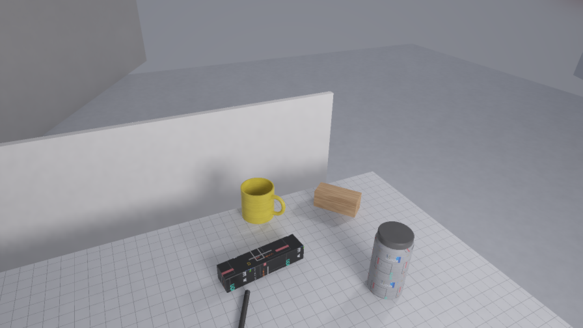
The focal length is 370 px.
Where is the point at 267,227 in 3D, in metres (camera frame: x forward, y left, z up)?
(0.913, 0.060, -0.156)

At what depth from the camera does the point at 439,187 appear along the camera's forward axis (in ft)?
8.64

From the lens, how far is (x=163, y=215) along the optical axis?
1.20 m

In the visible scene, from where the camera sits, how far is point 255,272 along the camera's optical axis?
29.81 inches

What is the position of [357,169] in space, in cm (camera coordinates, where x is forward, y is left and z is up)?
(281.5, -50.0, -4.2)

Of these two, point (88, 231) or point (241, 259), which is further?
point (88, 231)

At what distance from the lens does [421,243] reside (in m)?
0.88

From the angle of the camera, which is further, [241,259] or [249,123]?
[249,123]

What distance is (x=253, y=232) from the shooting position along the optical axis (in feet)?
2.94

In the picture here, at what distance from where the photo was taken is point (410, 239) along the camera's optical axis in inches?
26.34

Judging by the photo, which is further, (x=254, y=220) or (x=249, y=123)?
(x=249, y=123)

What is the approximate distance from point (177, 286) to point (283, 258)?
0.723ft

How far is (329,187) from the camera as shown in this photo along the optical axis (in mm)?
986

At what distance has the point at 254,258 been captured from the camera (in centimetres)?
77.1

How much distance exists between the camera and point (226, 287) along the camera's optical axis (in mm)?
734

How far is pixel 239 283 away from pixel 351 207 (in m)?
0.35

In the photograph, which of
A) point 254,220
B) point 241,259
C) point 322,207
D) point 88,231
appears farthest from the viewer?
point 88,231

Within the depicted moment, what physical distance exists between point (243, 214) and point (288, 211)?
0.12 m

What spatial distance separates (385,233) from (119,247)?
1.930 feet

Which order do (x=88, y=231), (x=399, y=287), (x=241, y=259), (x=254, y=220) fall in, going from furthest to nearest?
1. (x=88, y=231)
2. (x=254, y=220)
3. (x=241, y=259)
4. (x=399, y=287)

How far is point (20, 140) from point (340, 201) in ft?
2.69

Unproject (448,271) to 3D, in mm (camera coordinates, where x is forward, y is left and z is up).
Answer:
(802, -339, -232)

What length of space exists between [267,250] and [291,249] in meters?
0.05
